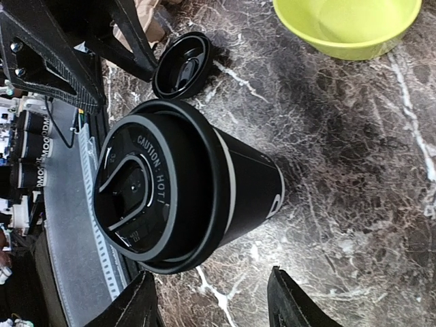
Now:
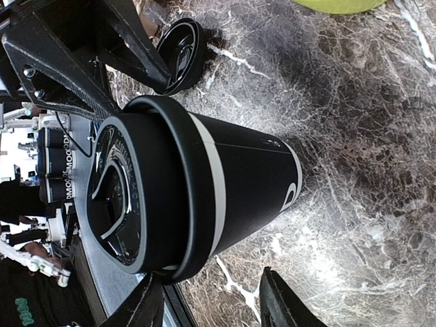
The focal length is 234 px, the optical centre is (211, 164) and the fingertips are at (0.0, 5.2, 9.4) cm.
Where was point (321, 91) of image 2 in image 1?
[313, 121]
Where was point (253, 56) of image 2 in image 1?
[256, 80]
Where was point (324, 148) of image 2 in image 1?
[308, 170]
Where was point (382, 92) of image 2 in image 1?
[364, 129]
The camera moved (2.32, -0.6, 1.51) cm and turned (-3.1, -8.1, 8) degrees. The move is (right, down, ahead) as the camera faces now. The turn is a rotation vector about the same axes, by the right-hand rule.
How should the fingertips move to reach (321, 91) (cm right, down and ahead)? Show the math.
In image 1: (313, 121)
Lens distortion: too large to triangulate
Estimated depth ≈ 14.3 cm
Right of the camera ≈ 7.6 cm
Down from the camera ≈ -5.0 cm
From the fingertips = (right, down, depth) - fingertips = (7.6, -5.0, 14.3) - (0.0, 5.2, 9.4) = (7.6, -10.2, 4.9) cm
Is that point where the fingertips would close? no
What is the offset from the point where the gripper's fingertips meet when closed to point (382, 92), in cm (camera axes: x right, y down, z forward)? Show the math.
In image 1: (364, 129)
Lens distortion: too large to triangulate
Estimated depth ≈ 11.3 cm
Right of the camera ≈ 10.6 cm
Down from the camera ≈ -4.4 cm
From the fingertips = (right, down, depth) - fingertips = (10.6, -4.4, 11.3) - (0.0, 5.2, 9.4) = (10.6, -9.6, 1.9) cm
Is that point where the fingertips would close? no
